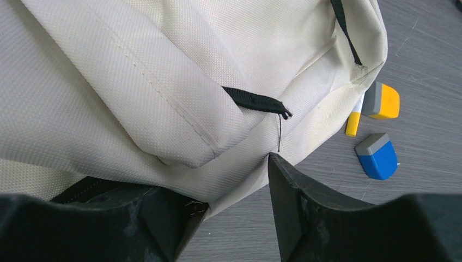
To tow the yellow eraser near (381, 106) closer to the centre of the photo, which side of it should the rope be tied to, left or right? Left.
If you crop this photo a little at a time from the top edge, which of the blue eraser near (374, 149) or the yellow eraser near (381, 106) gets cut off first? The yellow eraser.
